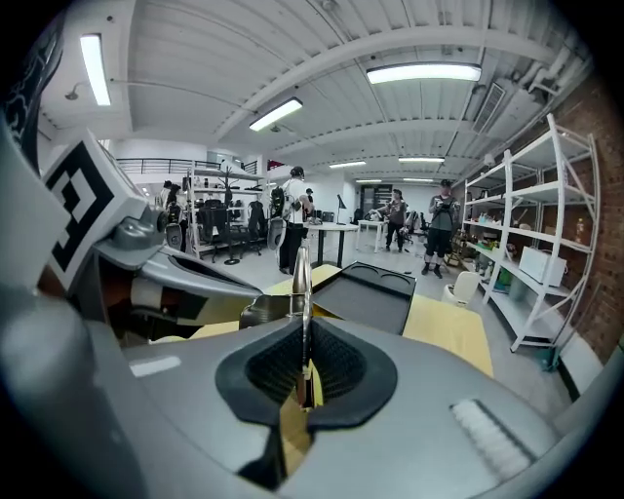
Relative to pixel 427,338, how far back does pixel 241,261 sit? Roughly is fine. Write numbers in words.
eight hundred one centimetres

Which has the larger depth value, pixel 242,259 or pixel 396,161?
pixel 396,161

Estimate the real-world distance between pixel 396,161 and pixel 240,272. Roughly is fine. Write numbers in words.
one thousand eight hundred centimetres

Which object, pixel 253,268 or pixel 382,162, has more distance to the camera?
pixel 382,162

